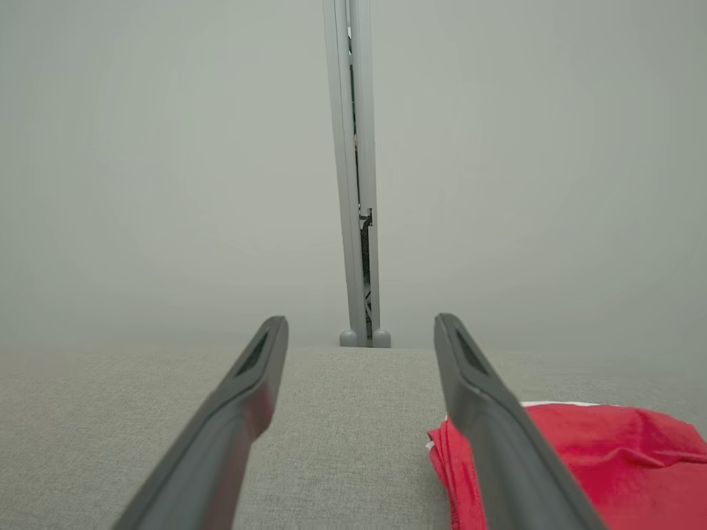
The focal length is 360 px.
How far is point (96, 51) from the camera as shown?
658mm

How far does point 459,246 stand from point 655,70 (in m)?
0.402

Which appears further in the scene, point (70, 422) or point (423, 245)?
point (423, 245)

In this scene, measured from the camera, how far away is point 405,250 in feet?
2.364

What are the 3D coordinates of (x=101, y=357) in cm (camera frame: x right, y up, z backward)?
(-36.1, -13.2, -50.4)

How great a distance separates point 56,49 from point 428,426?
2.884 feet

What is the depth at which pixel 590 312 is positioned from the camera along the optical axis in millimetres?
702

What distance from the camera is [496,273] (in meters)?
0.707

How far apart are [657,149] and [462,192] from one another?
12.54 inches

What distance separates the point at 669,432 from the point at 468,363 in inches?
8.27

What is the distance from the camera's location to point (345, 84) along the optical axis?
25.15 inches

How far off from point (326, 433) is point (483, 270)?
0.499 metres

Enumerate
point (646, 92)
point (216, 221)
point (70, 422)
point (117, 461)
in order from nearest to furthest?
1. point (117, 461)
2. point (70, 422)
3. point (646, 92)
4. point (216, 221)

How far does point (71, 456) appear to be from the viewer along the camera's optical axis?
310 millimetres

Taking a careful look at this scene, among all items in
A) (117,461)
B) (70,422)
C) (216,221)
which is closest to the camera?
(117,461)

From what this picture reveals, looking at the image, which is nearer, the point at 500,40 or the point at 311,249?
the point at 500,40

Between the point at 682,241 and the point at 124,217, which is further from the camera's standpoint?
the point at 124,217

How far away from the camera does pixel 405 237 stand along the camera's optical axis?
711 millimetres

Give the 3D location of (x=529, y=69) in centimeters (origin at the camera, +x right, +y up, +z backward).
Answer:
(28.0, 31.1, -59.2)

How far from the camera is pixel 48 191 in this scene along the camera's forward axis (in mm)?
750

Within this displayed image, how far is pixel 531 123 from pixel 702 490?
1.915ft

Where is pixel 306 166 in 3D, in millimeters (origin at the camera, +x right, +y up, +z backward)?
(-87, 180, -684)

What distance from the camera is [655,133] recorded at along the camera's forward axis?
0.589 metres
